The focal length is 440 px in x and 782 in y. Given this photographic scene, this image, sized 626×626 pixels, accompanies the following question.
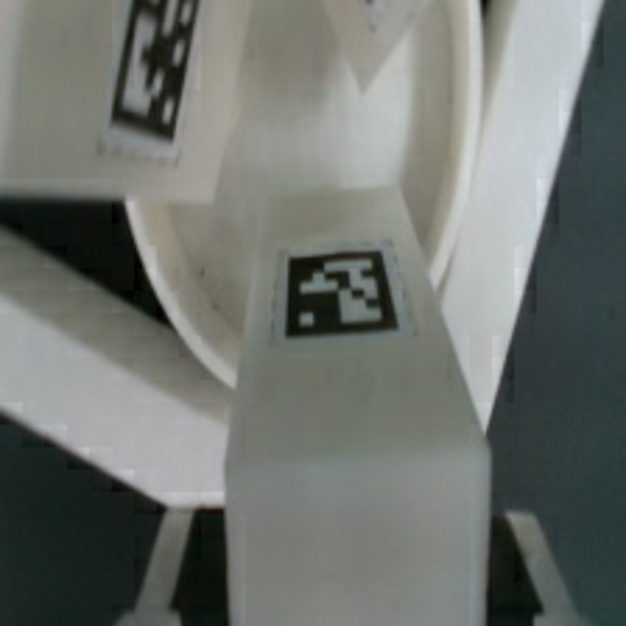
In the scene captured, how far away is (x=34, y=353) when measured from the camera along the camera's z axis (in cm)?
13.3

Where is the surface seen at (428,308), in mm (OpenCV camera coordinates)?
(21, 0, 84)

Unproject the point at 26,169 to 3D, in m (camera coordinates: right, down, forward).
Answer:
(-0.047, -0.013, 0.071)

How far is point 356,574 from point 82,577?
0.152 metres

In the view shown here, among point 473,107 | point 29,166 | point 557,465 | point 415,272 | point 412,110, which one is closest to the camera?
point 29,166

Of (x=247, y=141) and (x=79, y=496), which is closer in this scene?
(x=247, y=141)

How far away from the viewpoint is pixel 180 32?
0.096m

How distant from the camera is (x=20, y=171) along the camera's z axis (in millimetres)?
70

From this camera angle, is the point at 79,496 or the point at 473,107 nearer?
the point at 473,107

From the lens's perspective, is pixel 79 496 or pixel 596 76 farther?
pixel 79 496

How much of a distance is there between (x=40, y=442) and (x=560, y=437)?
0.192 meters

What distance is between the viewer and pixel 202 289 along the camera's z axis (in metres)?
0.147

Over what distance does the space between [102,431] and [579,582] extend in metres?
0.171

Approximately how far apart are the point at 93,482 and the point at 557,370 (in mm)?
172

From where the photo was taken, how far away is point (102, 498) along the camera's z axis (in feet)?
0.558

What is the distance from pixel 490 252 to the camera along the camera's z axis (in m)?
0.123

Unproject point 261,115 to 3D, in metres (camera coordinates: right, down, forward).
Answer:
(-0.018, -0.035, 0.143)

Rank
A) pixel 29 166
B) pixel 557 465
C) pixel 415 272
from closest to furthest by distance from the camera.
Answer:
pixel 29 166 → pixel 415 272 → pixel 557 465

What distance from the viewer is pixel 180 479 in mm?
136

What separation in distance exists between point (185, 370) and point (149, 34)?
0.067 m

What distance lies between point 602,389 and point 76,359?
174 millimetres

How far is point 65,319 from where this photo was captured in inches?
5.27

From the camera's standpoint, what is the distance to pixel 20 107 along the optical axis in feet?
0.222
